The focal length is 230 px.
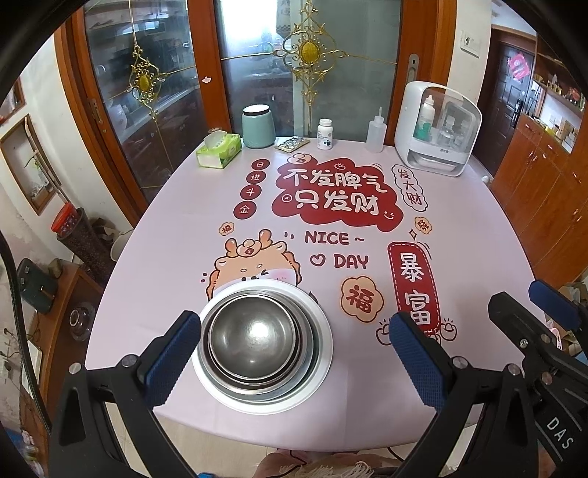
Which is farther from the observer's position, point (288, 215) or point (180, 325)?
point (288, 215)

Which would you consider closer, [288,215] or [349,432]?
[349,432]

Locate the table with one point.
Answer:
[165, 257]

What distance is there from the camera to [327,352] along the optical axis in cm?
31.8

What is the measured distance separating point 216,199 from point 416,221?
1.692ft

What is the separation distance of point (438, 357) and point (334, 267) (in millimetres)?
363

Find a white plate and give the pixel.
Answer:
(323, 333)

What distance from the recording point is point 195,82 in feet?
2.101

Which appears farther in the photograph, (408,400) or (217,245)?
(217,245)

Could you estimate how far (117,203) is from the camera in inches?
43.01

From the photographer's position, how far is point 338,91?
2.091 ft

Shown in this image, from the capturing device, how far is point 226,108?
69.8 cm

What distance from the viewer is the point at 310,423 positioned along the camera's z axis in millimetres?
263

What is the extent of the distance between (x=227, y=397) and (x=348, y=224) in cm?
41.8

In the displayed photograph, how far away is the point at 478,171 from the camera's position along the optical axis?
2.298ft

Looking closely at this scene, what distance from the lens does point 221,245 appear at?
46.7cm

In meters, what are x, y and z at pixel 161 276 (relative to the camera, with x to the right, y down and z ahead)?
(-0.278, 0.057, 0.423)

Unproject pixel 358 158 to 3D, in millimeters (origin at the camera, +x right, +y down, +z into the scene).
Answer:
(216, -294, 671)

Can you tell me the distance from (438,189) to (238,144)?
66.4 cm
